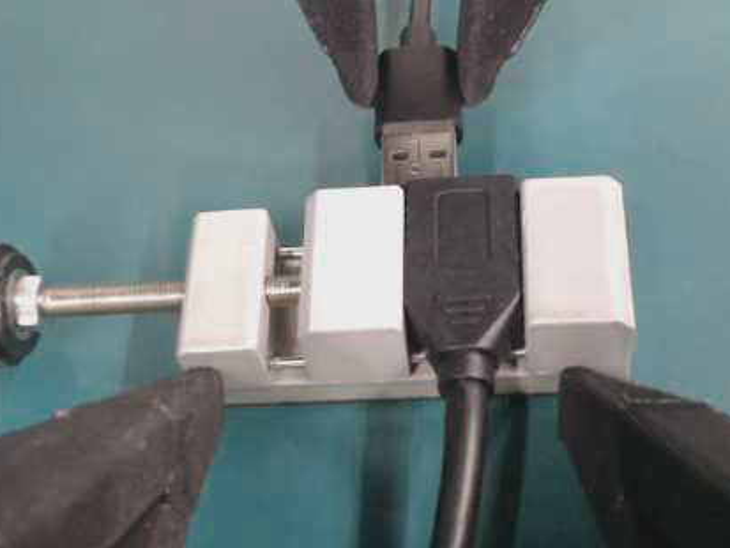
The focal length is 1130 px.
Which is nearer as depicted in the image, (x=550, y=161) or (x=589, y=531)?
(x=589, y=531)

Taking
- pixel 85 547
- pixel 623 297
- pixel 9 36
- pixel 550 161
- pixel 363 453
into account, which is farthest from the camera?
pixel 9 36

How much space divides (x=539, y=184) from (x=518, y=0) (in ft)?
0.09

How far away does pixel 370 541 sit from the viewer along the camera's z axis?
168 mm

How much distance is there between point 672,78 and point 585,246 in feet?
0.21

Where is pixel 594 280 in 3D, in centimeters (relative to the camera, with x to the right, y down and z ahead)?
(3.2, 0.1, 15.5)

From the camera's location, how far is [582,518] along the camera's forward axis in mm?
165

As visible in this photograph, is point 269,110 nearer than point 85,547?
No

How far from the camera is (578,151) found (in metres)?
0.20

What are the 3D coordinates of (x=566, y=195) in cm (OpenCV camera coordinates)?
(2.9, -1.1, 16.4)

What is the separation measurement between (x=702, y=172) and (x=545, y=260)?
2.06 inches

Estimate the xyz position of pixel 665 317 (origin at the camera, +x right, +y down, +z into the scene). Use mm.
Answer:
(49, 7, 182)

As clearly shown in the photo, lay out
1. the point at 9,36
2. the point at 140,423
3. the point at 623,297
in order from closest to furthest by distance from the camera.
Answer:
1. the point at 140,423
2. the point at 623,297
3. the point at 9,36

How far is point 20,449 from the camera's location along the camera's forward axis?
4.05 inches

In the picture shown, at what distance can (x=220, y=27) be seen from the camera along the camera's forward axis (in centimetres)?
22.9

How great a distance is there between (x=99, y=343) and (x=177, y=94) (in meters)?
0.06

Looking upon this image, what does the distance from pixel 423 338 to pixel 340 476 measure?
0.100 ft

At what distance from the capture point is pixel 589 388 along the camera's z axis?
0.483 feet

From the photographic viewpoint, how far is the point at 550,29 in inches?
8.56

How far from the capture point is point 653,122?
0.665 feet

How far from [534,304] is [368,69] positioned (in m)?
0.05

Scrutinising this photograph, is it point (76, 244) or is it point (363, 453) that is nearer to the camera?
point (363, 453)

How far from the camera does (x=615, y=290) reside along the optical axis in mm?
154
